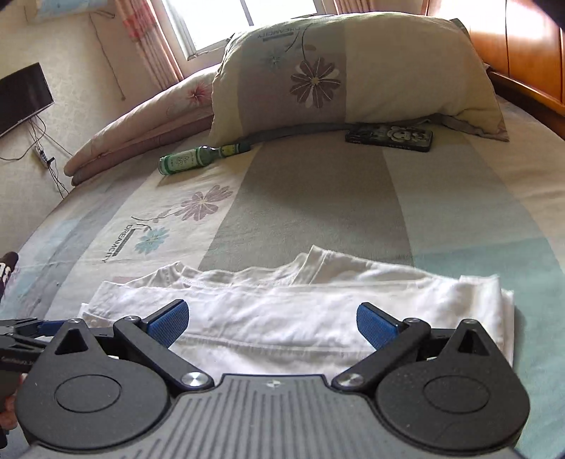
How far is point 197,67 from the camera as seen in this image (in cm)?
213.6

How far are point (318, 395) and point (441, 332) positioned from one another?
0.06m

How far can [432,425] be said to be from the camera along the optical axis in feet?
0.12

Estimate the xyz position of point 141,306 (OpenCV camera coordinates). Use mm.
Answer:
(-156, 75, 277)

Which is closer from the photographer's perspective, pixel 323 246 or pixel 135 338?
pixel 135 338

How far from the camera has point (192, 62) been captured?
82.76 inches

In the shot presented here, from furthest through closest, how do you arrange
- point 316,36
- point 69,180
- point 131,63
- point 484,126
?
point 131,63, point 69,180, point 316,36, point 484,126

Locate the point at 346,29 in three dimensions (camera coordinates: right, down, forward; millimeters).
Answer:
(154, -450, 402)

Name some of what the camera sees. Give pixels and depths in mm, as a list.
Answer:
- large pillow (339, 74): 424 mm
- striped floral bedsheet (318, 198): 351 mm
- dark flat box (388, 136): 415 mm

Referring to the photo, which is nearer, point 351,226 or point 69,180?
point 351,226

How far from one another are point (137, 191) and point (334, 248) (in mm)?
568

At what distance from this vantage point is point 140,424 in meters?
0.04

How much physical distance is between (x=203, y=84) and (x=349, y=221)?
70.5cm

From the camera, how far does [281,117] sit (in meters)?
0.52

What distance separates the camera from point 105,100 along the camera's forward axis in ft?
6.21

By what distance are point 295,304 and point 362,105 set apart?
414mm

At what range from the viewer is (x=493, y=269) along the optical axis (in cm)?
18.3

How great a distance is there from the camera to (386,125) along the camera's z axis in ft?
1.46
